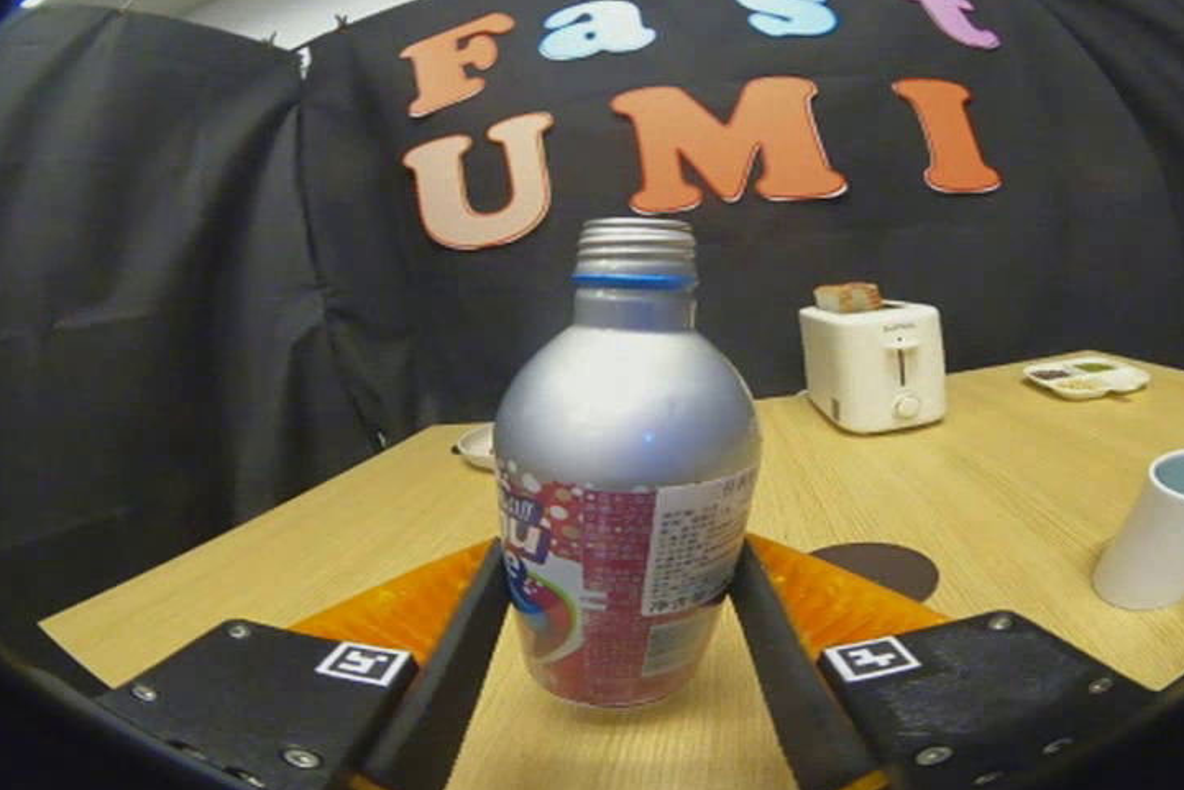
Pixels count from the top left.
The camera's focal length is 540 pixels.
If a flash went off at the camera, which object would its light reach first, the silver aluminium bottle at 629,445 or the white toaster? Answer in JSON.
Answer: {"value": "the silver aluminium bottle"}
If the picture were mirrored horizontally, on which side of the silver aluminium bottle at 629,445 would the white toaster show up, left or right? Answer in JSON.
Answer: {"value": "left"}
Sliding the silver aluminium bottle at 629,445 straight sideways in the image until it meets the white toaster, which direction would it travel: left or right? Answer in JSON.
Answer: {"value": "right"}
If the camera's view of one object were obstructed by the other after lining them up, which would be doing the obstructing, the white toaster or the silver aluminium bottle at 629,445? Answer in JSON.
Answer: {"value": "the silver aluminium bottle"}
